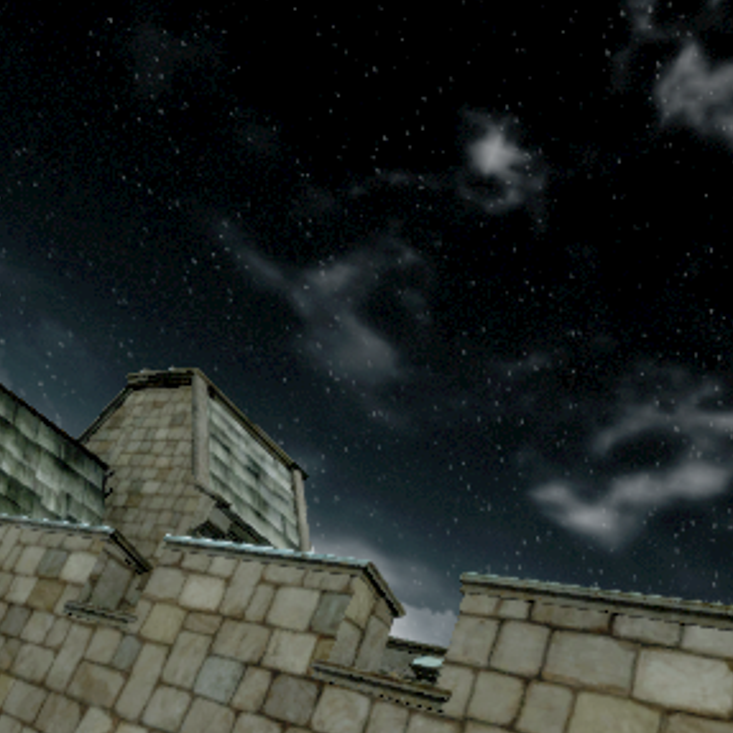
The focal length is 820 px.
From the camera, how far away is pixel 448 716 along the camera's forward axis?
504 centimetres

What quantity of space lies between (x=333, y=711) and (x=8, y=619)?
4.42m

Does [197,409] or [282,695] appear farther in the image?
[197,409]

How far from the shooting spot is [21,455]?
1599 centimetres

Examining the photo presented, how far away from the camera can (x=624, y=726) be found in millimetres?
4541

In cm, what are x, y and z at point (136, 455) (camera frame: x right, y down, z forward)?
(-537, 216, 1826)

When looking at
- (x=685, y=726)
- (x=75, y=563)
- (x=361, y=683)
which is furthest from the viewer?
(x=75, y=563)

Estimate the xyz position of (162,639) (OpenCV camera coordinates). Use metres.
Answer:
(-1.79, 2.41, 6.71)

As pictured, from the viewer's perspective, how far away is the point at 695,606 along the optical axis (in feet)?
15.7

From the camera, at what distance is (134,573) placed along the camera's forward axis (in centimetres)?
823

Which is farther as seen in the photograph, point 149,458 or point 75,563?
point 149,458

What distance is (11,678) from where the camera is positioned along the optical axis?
7392 millimetres

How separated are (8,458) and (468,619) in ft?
42.3

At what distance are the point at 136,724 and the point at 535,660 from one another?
3.36 meters

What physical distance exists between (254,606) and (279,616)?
1.03 ft

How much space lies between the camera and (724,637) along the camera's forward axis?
15.2 feet

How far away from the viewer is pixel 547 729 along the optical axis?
185 inches

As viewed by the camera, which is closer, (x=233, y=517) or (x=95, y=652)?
(x=95, y=652)

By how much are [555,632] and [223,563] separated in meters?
3.05

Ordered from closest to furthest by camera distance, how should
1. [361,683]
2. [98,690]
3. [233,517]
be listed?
[361,683]
[98,690]
[233,517]

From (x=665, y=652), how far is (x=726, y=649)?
309mm

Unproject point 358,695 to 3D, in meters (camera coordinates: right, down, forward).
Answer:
(-0.06, 2.31, 5.44)

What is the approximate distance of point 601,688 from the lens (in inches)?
187
